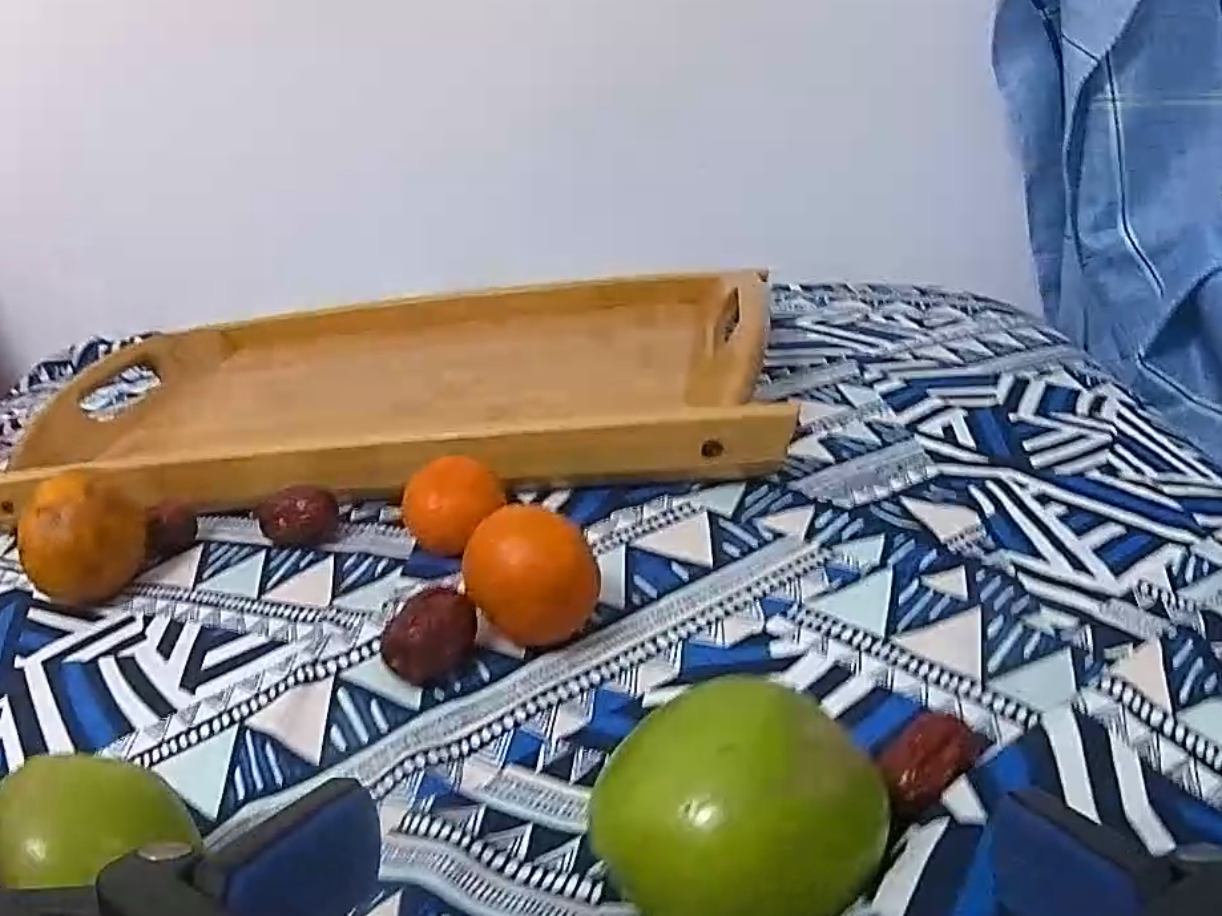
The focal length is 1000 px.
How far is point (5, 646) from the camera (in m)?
0.30
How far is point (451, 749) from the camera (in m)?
0.25
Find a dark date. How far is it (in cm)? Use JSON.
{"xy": [930, 751], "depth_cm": 21.5}
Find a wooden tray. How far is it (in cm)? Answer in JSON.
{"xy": [382, 396], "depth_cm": 46.0}
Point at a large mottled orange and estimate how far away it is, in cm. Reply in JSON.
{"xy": [79, 539], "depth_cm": 30.1}
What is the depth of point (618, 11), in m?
0.66
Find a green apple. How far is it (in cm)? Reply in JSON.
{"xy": [741, 824], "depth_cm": 16.9}
